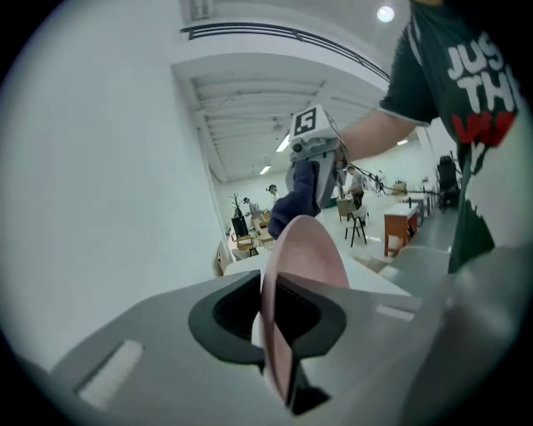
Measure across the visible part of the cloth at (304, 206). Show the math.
Real span ~ 5.7 cm
Endpoints: (284, 196), (317, 213)
Apparent span = sqrt((317 - 284)**2 + (213 - 196)**2) = 37 px
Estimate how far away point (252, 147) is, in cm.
314.8
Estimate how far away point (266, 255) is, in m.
0.721
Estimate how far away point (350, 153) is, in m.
0.216
